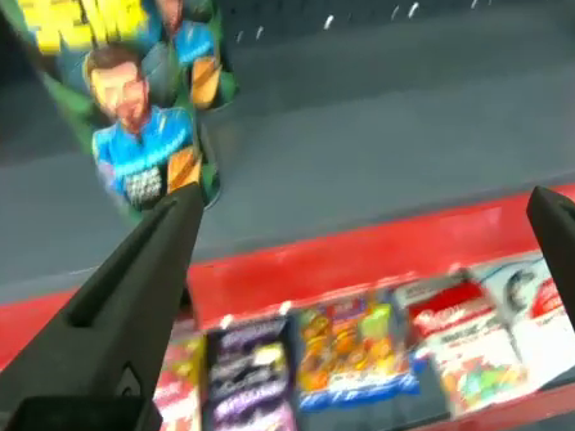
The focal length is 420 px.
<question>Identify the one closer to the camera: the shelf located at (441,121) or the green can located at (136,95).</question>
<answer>The green can</answer>
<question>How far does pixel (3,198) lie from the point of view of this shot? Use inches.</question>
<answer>12.8 inches</answer>
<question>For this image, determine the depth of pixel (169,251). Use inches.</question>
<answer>4.1 inches</answer>
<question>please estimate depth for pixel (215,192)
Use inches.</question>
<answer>11.2 inches</answer>
